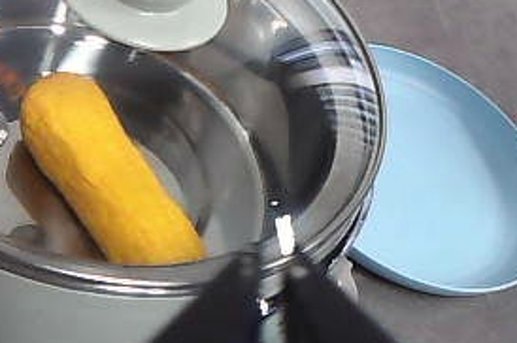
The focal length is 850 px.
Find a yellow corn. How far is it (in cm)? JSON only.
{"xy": [110, 170], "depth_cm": 37.1}
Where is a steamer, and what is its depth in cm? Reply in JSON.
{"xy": [34, 191], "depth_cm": 40.2}
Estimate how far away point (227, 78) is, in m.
0.45
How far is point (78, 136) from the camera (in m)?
0.38
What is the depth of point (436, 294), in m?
0.50
